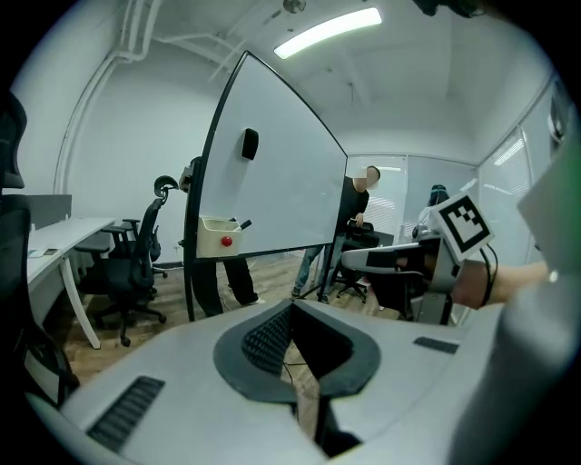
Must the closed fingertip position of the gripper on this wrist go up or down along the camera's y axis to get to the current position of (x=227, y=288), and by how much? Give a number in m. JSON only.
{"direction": "down", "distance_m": 0.669}

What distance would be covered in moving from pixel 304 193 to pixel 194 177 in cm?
58.7

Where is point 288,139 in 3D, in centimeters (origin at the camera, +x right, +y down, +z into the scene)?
(-1.0, -46.2, 60.4)

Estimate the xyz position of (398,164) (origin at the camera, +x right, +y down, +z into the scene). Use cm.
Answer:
(185.0, -116.3, 186.1)

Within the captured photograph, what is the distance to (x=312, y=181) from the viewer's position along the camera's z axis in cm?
84.1

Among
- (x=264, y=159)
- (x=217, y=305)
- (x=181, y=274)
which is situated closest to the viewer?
(x=264, y=159)

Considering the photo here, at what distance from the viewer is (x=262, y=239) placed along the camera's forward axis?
2.049ft

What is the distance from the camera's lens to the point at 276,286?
1.881 m

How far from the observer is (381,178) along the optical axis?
6.755 feet

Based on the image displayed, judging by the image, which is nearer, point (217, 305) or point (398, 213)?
point (217, 305)

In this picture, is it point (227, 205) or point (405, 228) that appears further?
point (405, 228)

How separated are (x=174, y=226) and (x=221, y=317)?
7.365 feet

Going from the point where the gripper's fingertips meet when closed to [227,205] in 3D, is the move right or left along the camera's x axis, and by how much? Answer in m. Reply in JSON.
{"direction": "left", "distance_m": 0.233}

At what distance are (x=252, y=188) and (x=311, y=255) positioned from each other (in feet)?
4.354

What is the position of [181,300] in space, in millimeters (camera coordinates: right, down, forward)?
(-1173, 730, 1157)

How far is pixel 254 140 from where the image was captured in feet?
1.437

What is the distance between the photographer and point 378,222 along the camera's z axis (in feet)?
6.899

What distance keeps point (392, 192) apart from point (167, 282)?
358.4 centimetres

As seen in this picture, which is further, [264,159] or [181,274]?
[181,274]

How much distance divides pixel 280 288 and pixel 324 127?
1896 millimetres

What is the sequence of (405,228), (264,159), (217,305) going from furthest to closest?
1. (405,228)
2. (217,305)
3. (264,159)

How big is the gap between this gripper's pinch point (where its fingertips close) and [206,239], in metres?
0.334

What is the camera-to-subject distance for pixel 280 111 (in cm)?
52.3

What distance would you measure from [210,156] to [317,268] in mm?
2206

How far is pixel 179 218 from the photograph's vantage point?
1.660 m

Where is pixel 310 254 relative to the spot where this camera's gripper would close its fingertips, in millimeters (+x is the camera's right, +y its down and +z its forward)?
(238, 227, 1582)

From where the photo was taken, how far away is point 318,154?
83.0 centimetres
